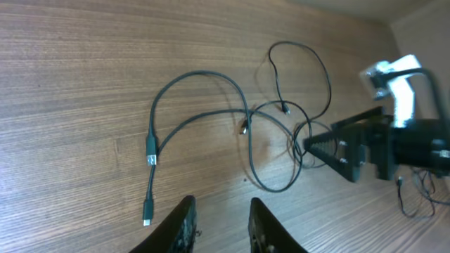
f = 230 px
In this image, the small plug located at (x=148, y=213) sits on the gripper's left.
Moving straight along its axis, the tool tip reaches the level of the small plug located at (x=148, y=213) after 14.1 centimetres.
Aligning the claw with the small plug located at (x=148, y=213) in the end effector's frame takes 9.8 centimetres left and 15.4 centimetres down.
